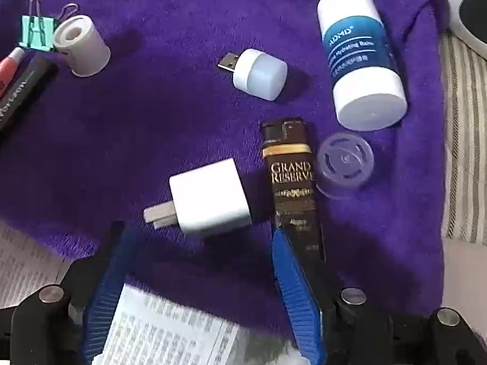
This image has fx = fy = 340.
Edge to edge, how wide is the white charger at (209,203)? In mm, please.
28 mm
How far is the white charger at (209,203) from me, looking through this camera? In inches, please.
The depth is 5.2 in.
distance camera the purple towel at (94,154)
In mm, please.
Approximately 184 mm.
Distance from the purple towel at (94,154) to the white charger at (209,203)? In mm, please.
Around 85 mm, point to point.
